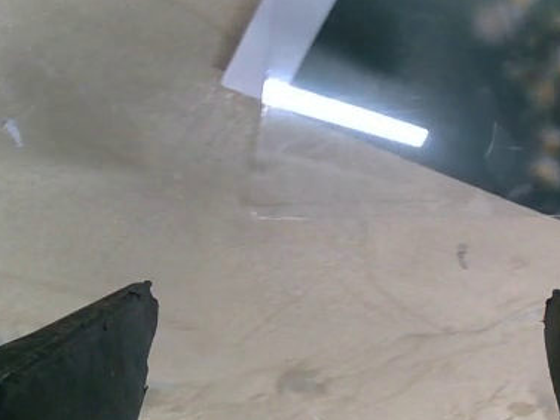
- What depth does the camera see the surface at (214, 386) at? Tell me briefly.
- I'd estimate 9.5 inches.
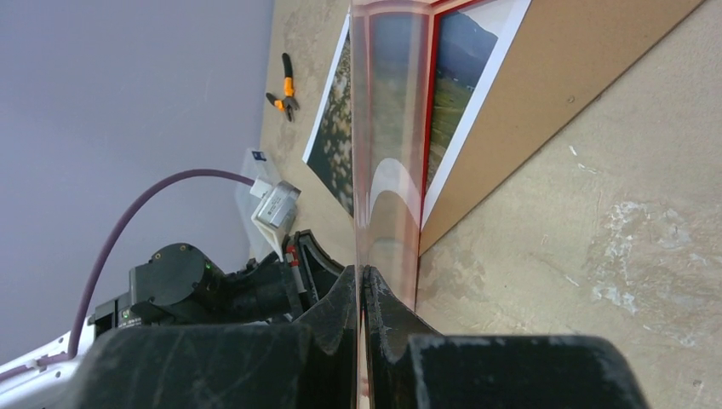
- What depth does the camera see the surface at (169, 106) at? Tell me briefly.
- I'd estimate 28.2 inches.
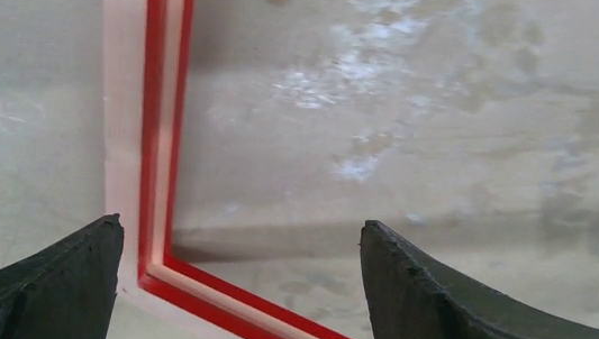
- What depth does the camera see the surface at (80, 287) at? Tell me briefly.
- I'd estimate 4.3 inches.
